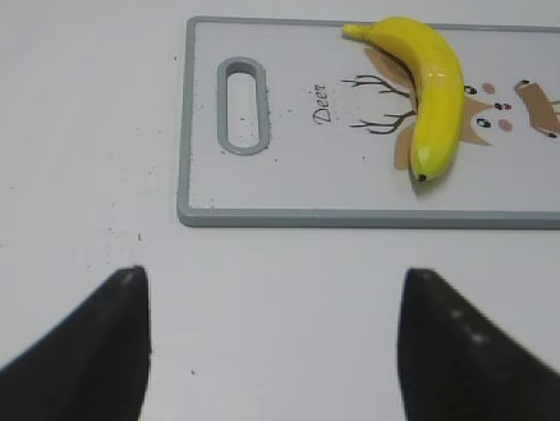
Input: Relative to where the cutting board @ [301, 114] is in the frame, is the plastic banana up or down?
Output: up
Input: Direction check: does moving the plastic banana to the cutting board @ [301, 114] mean going left or right in the image?
Output: left
Input: Would the fingertips move past the cutting board @ [301, 114] with the gripper advancing 6.7 inches? Yes or no?
Output: no
